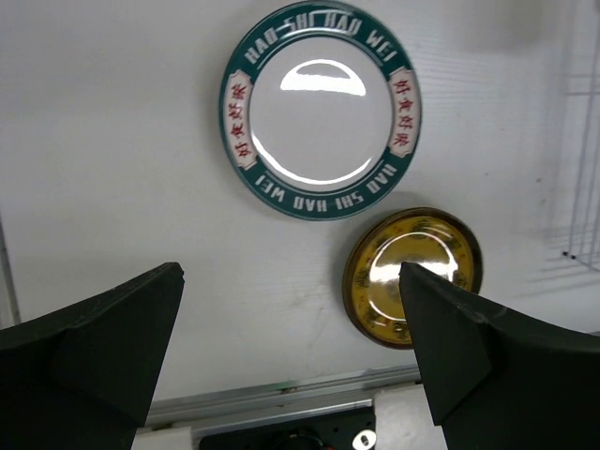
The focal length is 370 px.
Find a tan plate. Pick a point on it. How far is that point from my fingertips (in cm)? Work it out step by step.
Where the fingertips would meet: at (288, 270), depth ≈ 14.9 cm
Tan plate: at (426, 236), depth ≈ 37.3 cm
Ahead = object depth - fingertip depth = 37.3 - 14.9 = 22.4 cm
Right of the fingertips ≈ 13.2 cm
Down from the fingertips ≈ -1.0 cm
Straight-line distance = √(ahead² + right² + down²) = √(22.4² + 13.2² + (-1.0)²) = 26.0 cm
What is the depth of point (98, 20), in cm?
28.1
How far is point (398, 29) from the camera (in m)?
0.337
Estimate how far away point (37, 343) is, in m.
0.071
